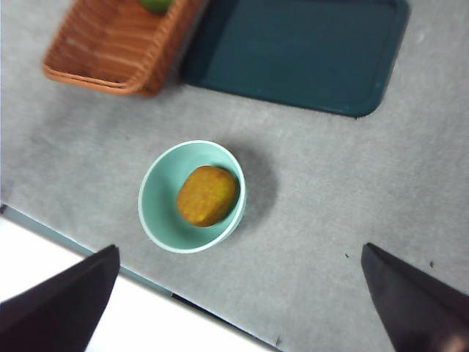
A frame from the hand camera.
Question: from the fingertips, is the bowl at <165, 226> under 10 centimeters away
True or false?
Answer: False.

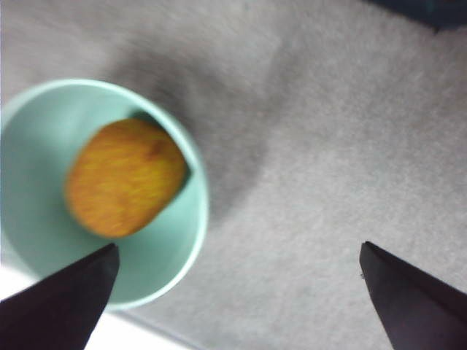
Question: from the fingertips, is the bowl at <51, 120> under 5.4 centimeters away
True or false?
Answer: False.

